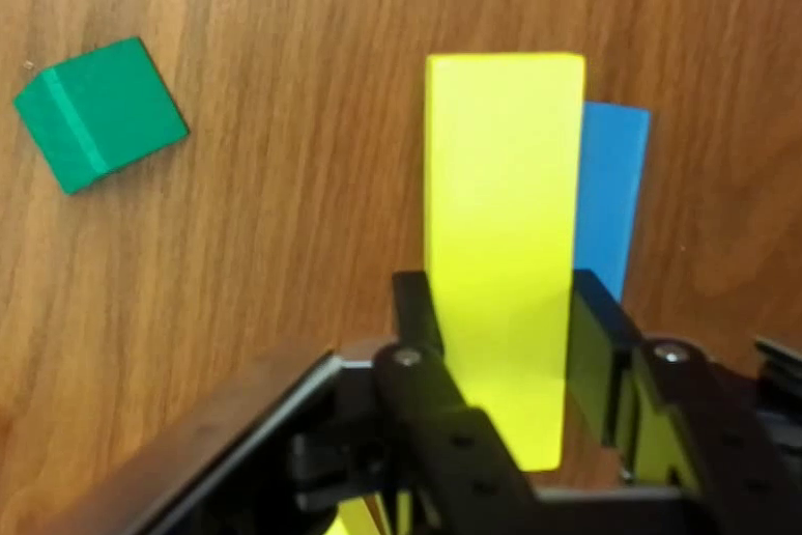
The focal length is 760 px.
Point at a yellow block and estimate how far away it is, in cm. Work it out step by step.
Position in the image: (502, 96)
Opposite edges: (425, 258), (571, 263)
Span in pixels = √((571 − 425)² + (263 − 258)²) = 146 px
Actual span ≈ 3.1 cm
Depth = focal length × actual span ÷ span in pixels = 760 × 3.1 ÷ 146 = 16.1 cm
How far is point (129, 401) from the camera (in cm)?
23.0
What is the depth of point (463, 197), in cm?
15.3
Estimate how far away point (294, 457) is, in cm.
11.4
